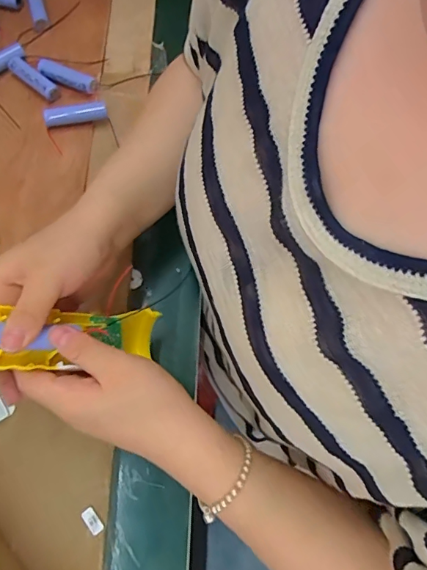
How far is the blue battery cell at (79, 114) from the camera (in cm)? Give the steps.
Endpoints: (43, 119), (107, 109)
Physical size: about 6.8 cm
Size in the image = sqrt((107 - 43)^2 + (119 - 109)^2) = 65 px
Focal length: about 460 px
Distance = focal length * physical size / size in the image = 460 * 6.8 / 65 = 48.1 cm
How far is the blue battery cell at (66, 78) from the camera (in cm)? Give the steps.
Endpoints: (37, 64), (95, 88)
Physical size: about 7.0 cm
Size in the image = sqrt((95 - 37)^2 + (88 - 64)^2) = 63 px
Distance = focal length * physical size / size in the image = 460 * 7.0 / 63 = 51.1 cm
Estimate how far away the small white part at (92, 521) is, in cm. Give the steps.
Endpoints: (84, 509), (100, 533)
Physical size: about 2.4 cm
Size in the image = sqrt((100 - 84)^2 + (533 - 509)^2) = 29 px
Distance = focal length * physical size / size in the image = 460 * 2.4 / 29 = 38.1 cm
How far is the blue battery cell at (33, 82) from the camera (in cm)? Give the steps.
Endpoints: (10, 60), (57, 98)
Physical size: about 6.7 cm
Size in the image = sqrt((57 - 10)^2 + (98 - 60)^2) = 60 px
Distance = focal length * physical size / size in the image = 460 * 6.7 / 60 = 51.4 cm
